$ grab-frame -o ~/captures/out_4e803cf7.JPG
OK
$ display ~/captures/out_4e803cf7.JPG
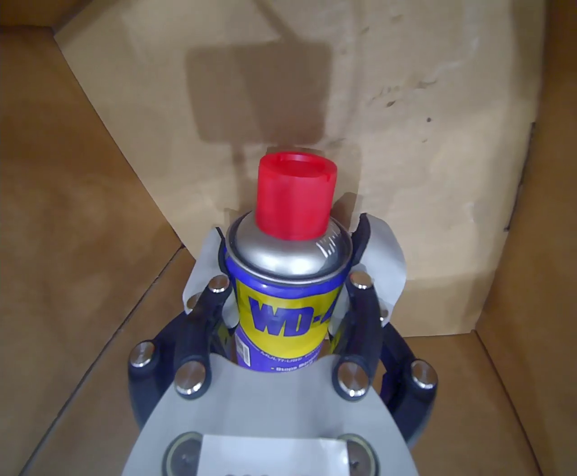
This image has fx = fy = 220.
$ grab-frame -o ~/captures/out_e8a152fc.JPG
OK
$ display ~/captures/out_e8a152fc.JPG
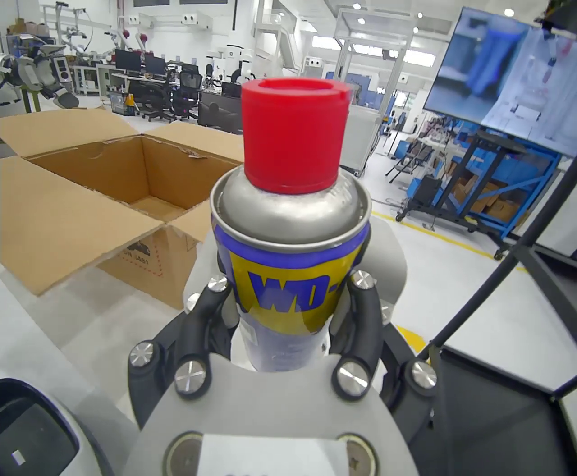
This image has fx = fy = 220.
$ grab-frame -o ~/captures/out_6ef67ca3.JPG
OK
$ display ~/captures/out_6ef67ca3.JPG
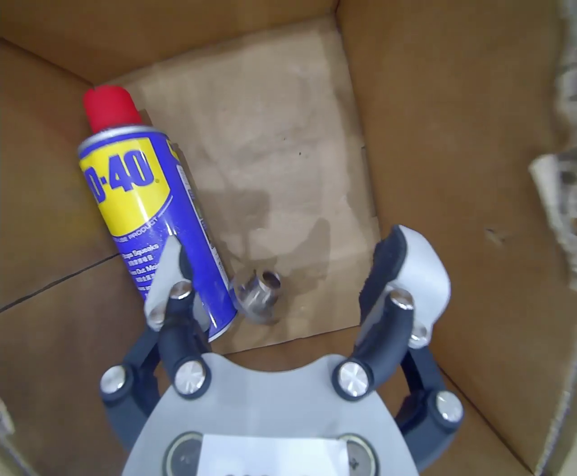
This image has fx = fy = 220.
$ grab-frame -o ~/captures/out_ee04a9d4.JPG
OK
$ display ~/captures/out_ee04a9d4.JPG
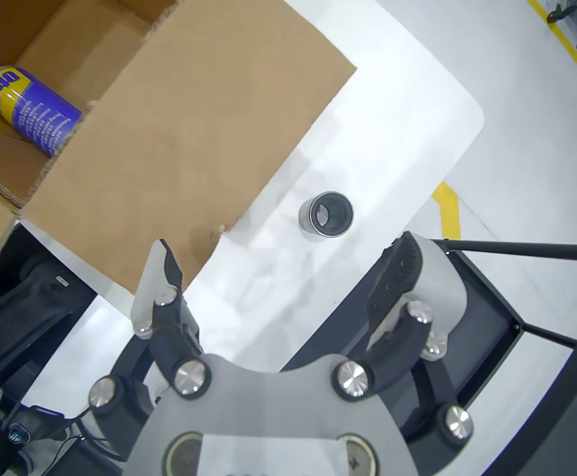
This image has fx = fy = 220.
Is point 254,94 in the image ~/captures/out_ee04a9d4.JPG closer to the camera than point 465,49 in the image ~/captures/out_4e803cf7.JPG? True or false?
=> False
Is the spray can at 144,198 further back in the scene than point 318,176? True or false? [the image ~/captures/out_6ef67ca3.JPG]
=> False
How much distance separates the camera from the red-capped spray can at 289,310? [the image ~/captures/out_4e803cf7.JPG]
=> 3.6 inches
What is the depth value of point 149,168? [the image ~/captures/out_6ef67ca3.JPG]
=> 5.3 inches
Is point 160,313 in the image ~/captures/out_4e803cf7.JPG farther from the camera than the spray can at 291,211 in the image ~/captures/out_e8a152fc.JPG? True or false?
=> True
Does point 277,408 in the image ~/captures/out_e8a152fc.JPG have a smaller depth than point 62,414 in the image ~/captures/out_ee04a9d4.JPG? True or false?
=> True
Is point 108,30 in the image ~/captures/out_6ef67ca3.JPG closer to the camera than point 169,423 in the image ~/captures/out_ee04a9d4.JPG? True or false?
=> False
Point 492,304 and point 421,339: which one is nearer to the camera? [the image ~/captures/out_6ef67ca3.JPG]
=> Point 421,339
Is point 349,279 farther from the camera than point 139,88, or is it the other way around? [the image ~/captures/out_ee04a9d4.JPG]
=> Point 349,279
